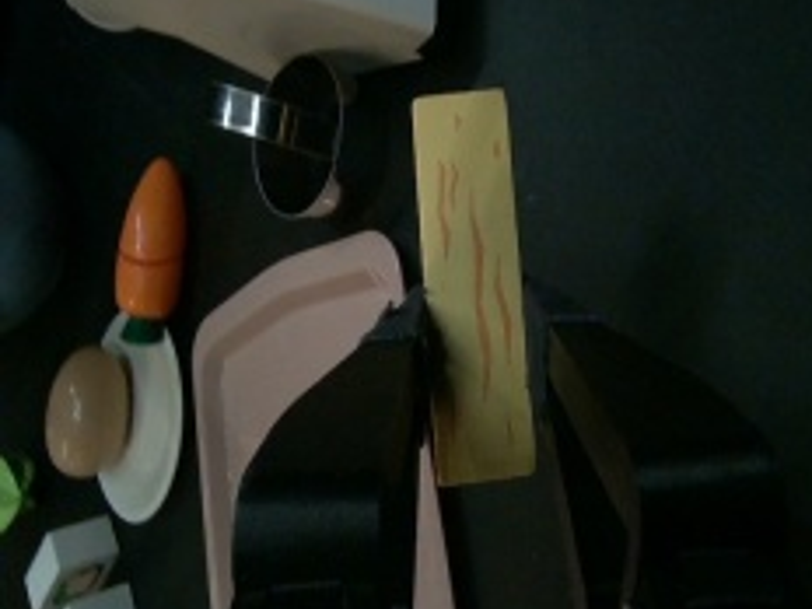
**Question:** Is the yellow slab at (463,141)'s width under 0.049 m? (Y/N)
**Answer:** Y

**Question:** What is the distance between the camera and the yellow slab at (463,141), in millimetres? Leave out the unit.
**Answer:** 130

